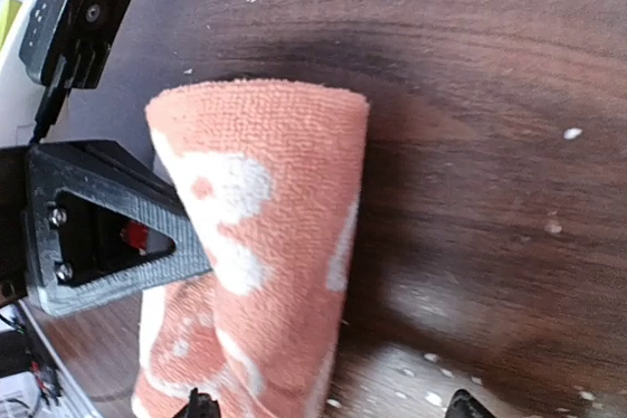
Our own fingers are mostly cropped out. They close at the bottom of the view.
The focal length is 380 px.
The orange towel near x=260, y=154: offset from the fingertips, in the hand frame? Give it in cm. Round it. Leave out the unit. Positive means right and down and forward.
(-2, -6, +2)

